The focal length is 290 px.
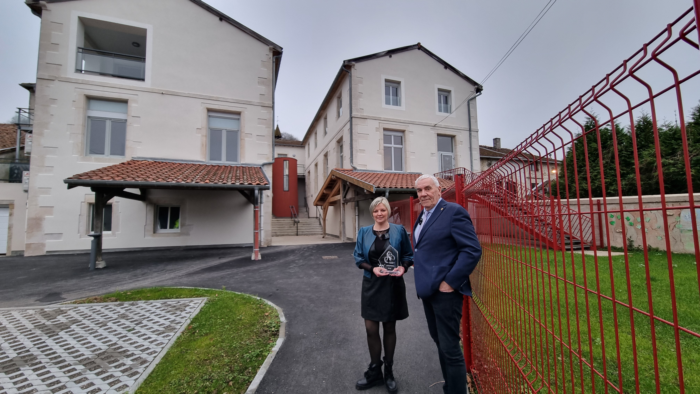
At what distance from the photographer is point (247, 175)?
33.1 ft

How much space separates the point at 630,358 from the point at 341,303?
3.52 m

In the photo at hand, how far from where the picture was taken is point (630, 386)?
2355mm

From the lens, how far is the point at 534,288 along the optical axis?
4.89 meters

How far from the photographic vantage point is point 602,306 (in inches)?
173

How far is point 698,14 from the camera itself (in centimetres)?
83

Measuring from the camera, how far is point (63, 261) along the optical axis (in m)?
8.66

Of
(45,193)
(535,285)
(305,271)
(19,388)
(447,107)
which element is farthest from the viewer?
(447,107)

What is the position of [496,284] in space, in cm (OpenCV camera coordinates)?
(121, 72, 239)

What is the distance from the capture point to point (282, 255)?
31.3 ft

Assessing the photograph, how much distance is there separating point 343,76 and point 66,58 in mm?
10515

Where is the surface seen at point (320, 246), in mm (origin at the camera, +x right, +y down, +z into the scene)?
(-1188, 1984, 11570)

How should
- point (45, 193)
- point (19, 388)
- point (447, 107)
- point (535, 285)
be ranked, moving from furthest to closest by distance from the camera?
1. point (447, 107)
2. point (45, 193)
3. point (535, 285)
4. point (19, 388)

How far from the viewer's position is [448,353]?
2016mm

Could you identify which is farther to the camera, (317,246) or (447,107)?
(447,107)

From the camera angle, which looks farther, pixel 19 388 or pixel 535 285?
pixel 535 285

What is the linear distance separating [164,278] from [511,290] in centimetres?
728

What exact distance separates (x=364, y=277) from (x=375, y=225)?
0.50 m

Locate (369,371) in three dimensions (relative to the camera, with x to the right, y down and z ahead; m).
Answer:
(0.18, 1.61, 2.68)

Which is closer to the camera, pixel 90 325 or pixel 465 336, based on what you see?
pixel 465 336

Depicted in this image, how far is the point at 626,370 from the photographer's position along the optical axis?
2537mm

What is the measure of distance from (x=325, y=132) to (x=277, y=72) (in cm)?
551

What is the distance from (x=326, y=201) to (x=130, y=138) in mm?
9255
